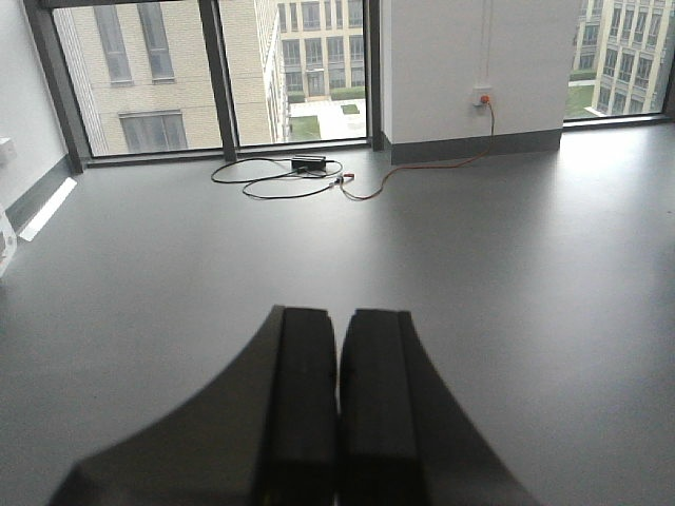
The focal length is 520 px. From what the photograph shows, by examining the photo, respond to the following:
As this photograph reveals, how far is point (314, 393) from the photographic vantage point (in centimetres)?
10.4

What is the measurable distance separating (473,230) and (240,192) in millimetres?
1098

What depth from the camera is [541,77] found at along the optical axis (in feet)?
8.29

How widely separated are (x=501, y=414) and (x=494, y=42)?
5.998 ft

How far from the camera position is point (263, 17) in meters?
2.67

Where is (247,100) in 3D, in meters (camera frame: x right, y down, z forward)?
(-0.446, -0.700, 2.840)

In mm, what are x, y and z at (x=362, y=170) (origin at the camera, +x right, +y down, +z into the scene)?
(167, -296, 2619)

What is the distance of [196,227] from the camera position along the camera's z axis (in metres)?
2.18

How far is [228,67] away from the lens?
9.097 ft

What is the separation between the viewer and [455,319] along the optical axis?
1521 mm

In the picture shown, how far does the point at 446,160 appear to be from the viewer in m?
2.65

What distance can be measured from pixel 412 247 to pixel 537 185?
30.73 inches

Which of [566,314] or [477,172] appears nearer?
[566,314]

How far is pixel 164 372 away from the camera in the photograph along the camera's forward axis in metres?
1.40

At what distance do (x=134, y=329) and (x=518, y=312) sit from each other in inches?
45.13

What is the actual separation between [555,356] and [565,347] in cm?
5.0

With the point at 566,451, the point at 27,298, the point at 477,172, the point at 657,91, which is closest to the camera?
the point at 566,451

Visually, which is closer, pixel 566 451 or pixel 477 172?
pixel 566 451

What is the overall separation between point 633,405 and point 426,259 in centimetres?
77.1

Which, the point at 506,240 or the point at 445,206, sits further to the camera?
the point at 445,206

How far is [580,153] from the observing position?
2.61m

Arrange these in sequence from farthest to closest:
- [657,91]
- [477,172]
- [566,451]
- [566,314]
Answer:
[657,91]
[477,172]
[566,314]
[566,451]

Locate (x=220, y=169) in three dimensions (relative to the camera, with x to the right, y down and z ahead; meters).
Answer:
(-0.577, -0.318, 2.771)
